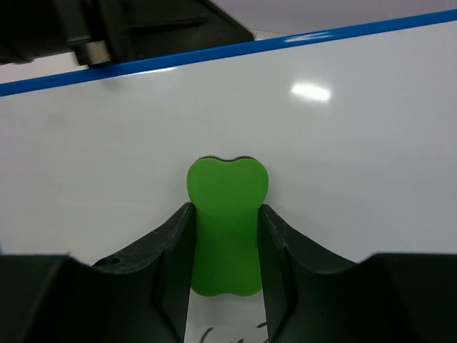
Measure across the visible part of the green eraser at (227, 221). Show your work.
True size ≈ 6.6 cm
Endpoints: (227, 161), (227, 292)
Size in pixels = 292 - 161 = 131 px
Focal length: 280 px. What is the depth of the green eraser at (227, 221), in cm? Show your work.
Depth = focal length · true size / size in pixels = 280 · 6.6 / 131 = 14.1 cm
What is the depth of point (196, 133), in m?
0.152
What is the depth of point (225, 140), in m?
0.153
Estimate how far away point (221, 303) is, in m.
0.169
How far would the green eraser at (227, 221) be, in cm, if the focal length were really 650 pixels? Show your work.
Depth = focal length · true size / size in pixels = 650 · 6.6 / 131 = 32.7 cm
